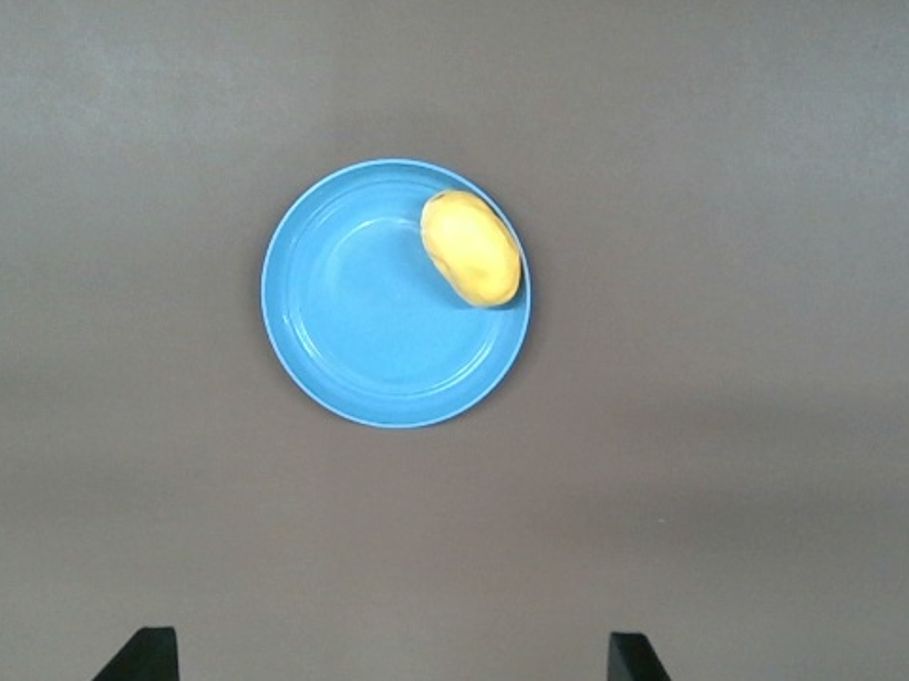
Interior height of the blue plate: 0.017 metres
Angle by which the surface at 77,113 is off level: 0°
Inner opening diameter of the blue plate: 0.183 metres
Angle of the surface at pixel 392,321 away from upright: 88°
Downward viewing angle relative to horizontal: 81°
